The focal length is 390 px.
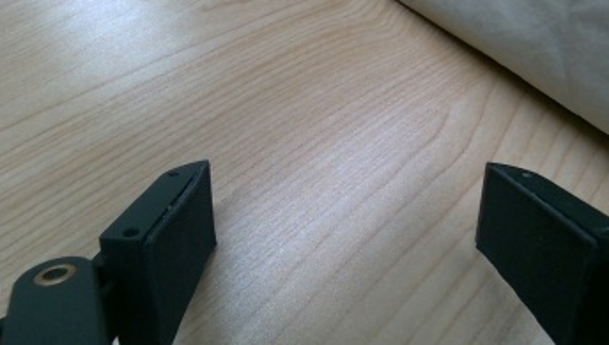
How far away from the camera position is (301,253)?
0.336ft

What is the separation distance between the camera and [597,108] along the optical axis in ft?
0.374

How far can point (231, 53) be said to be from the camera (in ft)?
0.451

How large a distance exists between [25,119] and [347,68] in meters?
0.106

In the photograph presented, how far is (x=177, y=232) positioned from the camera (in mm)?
72

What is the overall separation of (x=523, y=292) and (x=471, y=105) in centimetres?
7.4

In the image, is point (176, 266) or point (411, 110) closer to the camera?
point (176, 266)

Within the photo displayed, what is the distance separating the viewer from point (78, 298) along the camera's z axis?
2.22 inches

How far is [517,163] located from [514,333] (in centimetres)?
5.2

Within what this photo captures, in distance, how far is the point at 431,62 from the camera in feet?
0.461

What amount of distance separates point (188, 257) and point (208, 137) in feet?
0.171

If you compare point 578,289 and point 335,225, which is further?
point 335,225

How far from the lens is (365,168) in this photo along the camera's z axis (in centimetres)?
11.5

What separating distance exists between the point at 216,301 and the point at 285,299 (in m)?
0.017

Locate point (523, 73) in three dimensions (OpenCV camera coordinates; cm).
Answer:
(7.5, -3.4, 12.8)

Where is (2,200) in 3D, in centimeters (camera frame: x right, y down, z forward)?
(-8.3, 0.8, 10.6)

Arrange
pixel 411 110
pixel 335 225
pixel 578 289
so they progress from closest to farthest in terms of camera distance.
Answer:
pixel 578 289 < pixel 335 225 < pixel 411 110

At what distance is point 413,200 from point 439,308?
0.030 meters

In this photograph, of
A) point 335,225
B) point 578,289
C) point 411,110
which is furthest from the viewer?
point 411,110

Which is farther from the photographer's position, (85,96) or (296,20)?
(296,20)

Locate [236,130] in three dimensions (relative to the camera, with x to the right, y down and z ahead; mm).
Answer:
(-21, -13, 121)

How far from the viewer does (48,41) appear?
136 mm

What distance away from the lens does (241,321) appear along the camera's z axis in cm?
9.4
